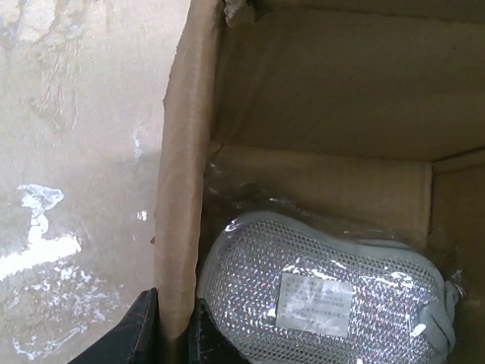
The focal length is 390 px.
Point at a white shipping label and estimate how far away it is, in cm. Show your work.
Position in the image: (313, 305)
Opposite edges: (279, 299), (349, 310)
Span in pixels = sqrt((349 - 279)**2 + (310 - 299)**2) = 71 px
Actual span ~ 4.1 cm
Depth = focal length * actual span / span in pixels = 390 * 4.1 / 71 = 22.5 cm
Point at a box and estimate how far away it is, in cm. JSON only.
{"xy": [362, 109], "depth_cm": 20.3}
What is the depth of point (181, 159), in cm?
11.1
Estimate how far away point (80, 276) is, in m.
0.292
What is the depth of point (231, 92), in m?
0.189
